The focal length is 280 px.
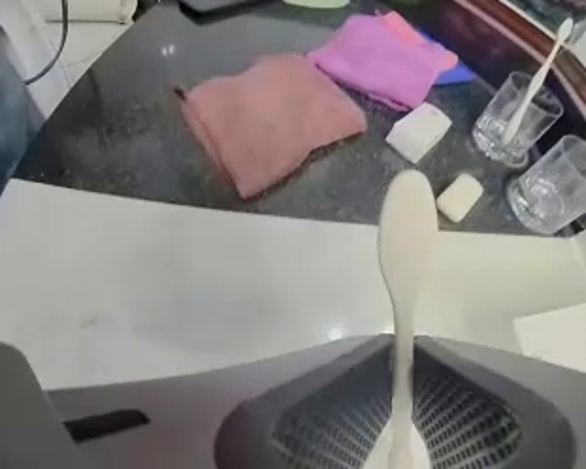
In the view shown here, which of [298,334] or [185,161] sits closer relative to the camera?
[298,334]

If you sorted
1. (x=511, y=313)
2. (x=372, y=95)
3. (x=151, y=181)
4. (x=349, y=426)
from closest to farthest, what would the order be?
(x=349, y=426)
(x=511, y=313)
(x=151, y=181)
(x=372, y=95)

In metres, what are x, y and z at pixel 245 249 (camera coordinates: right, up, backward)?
(-0.035, -0.011, -0.227)

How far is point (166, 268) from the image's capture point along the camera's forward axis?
22.0 cm

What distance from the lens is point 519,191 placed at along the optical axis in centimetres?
23.6

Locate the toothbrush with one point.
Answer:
[406,324]

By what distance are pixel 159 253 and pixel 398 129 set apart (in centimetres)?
23.5

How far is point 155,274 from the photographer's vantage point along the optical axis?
0.22 metres

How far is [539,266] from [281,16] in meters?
0.50

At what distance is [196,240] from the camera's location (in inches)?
9.02

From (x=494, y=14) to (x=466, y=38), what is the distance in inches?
2.64

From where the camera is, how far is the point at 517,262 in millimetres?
217

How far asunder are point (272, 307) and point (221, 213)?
3.32 inches

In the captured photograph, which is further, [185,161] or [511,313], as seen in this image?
[185,161]

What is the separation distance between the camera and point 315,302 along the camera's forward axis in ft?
0.69

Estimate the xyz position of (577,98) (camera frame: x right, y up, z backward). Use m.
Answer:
(0.330, 0.160, -0.197)

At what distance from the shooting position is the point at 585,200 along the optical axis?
169 millimetres

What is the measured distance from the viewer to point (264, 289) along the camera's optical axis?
21.4 centimetres
